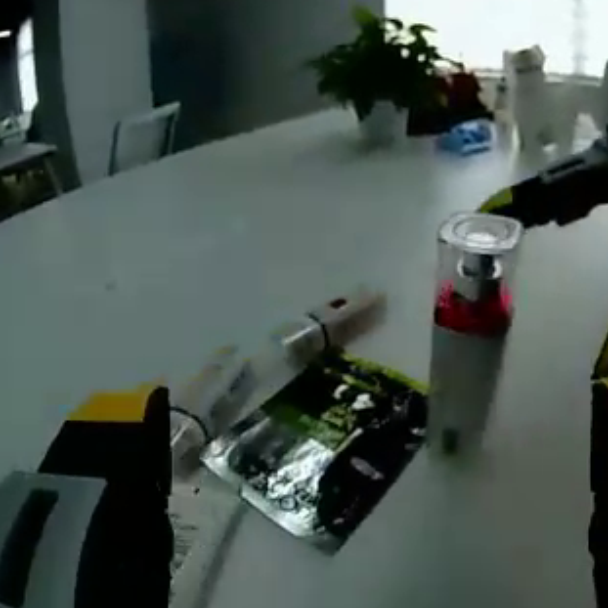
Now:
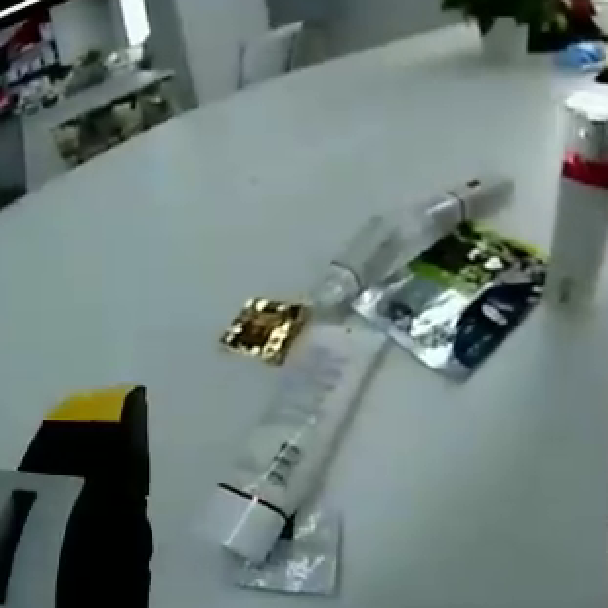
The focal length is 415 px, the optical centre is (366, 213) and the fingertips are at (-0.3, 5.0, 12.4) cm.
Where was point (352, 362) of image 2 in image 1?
[203, 530]
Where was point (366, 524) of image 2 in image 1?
out of view
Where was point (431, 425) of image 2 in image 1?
[299, 603]
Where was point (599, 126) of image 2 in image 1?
[482, 258]
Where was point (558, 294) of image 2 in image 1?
[442, 442]
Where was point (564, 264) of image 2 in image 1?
[446, 410]
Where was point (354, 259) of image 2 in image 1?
[199, 404]
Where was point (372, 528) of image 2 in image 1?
out of view
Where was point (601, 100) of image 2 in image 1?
[483, 230]
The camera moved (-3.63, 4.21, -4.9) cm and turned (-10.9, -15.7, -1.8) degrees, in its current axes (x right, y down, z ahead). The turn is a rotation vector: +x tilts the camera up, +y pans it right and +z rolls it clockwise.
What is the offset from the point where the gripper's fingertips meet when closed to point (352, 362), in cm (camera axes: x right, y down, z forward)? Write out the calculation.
Same point in image 1: (203, 530)
Lens distortion: too large to triangulate
Estimated depth ≈ 27.1 cm
Right of the camera ≈ -0.9 cm
Down from the camera ≈ 10.2 cm
Offset = (right, down, depth) - fingertips = (-0.9, 10.2, 27.1) - (-0.3, 5.0, 12.4) = (-0.6, 5.2, 14.7) cm
Between the fingers? no
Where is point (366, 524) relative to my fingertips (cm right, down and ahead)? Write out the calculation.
Same point in image 1: out of view, so can't triangulate
Estimated depth ≈ 18.2 cm
Right of the camera ≈ 0.0 cm
Down from the camera ≈ 17.2 cm
Offset = (right, down, depth) - fingertips = (0.0, 17.2, 18.2) - (-0.3, 5.0, 12.4) = (0.3, 12.2, 5.8) cm
Between the fingers? no
